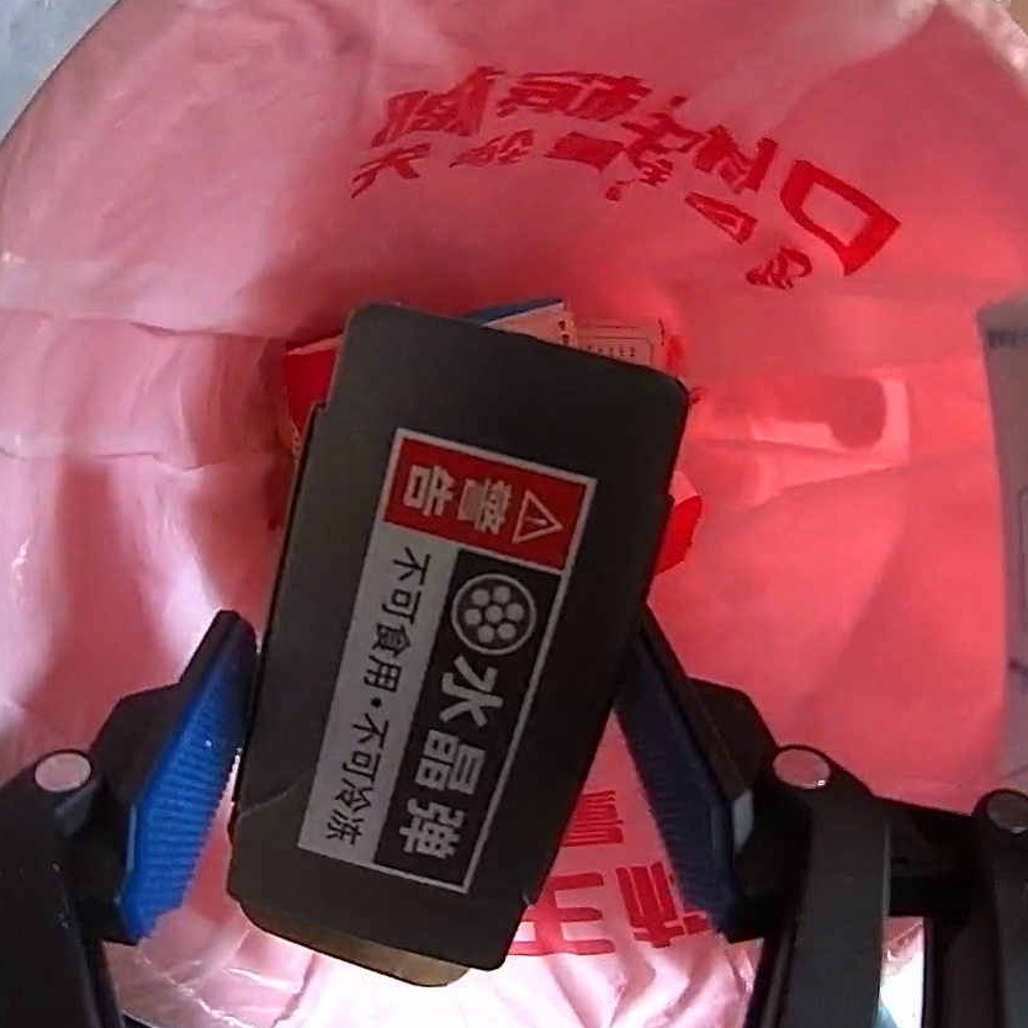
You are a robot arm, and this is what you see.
### Which lies at the greater depth: the black box or the thin pink plastic bin liner?
the thin pink plastic bin liner

### Is the black box's width under 0.021 metres? (Y/N)
N

### How far does the black box near <476, 522> sit from the thin pink plastic bin liner near <626, 72>, in metres?
0.125 metres

